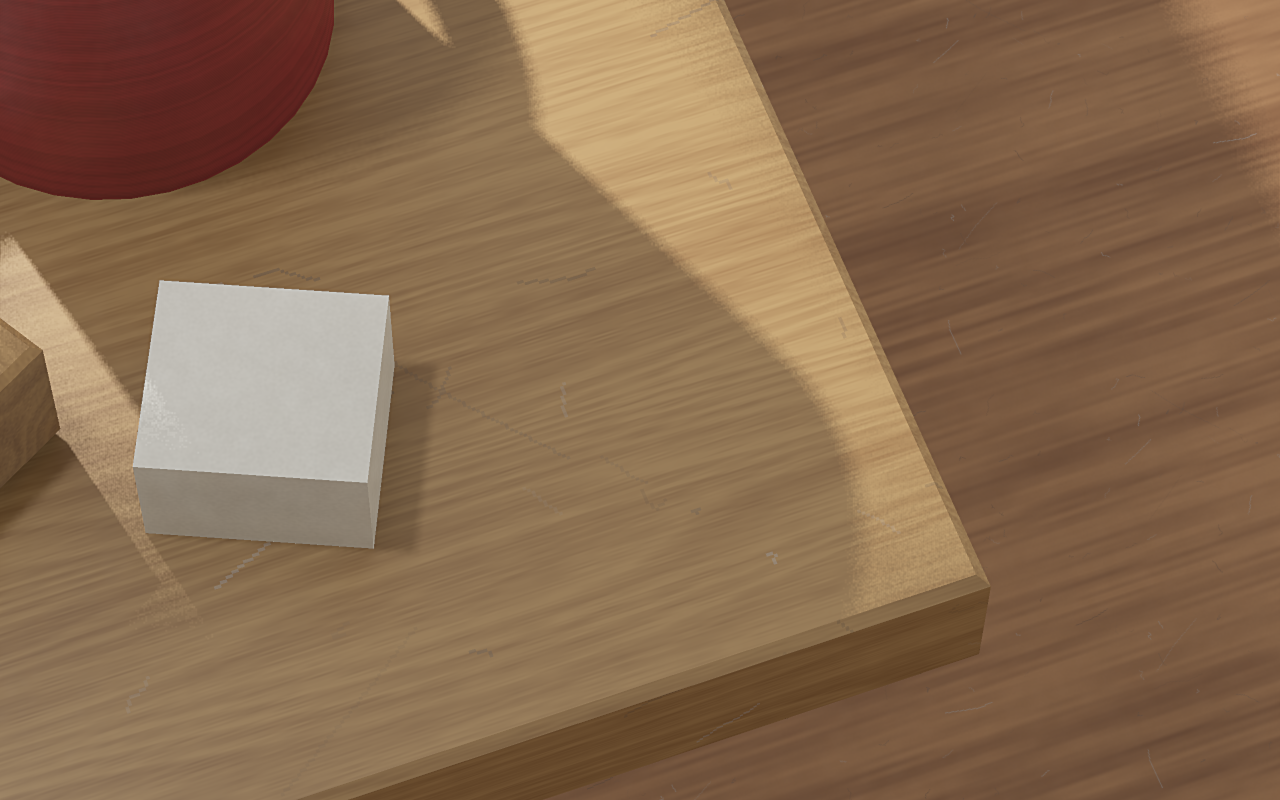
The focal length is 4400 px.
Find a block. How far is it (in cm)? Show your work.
Position in the image: (265, 414)
Edge pixels: (255, 540), (272, 288)
Size in pixels = sqrt((272 - 255)^2 + (540 - 288)^2) = 253 px
True size: about 4.2 cm
Depth = focal length * true size / size in pixels = 4400 * 4.2 / 253 = 73.0 cm
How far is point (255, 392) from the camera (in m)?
0.716
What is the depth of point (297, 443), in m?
0.711
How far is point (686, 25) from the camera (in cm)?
77.9
